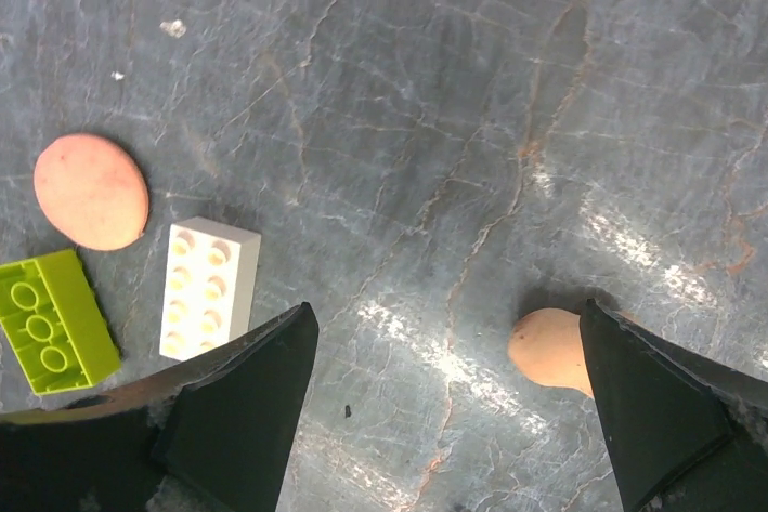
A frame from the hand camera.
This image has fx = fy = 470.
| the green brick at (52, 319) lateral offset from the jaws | 7.2 inches to the left |
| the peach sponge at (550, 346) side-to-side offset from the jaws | 1.6 inches to the right |
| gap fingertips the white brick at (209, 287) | 4.5 inches |
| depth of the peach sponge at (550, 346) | 7.4 inches |
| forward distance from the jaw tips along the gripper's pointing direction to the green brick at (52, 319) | 1.3 inches |
